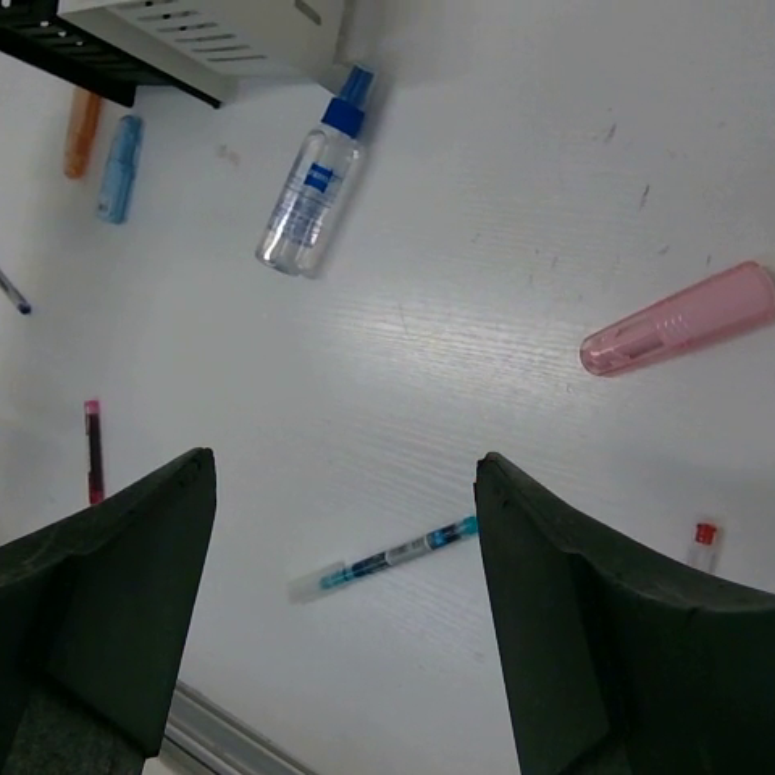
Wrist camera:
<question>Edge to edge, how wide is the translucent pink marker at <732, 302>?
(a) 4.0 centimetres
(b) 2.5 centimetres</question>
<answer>b</answer>
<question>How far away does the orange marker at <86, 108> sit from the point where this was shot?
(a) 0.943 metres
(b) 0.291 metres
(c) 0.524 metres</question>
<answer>c</answer>
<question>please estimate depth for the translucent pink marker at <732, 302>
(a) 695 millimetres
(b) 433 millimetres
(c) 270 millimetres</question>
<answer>c</answer>
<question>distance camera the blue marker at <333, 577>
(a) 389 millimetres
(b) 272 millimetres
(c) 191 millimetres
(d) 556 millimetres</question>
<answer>a</answer>
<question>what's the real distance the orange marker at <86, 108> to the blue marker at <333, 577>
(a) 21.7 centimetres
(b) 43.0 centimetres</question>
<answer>b</answer>
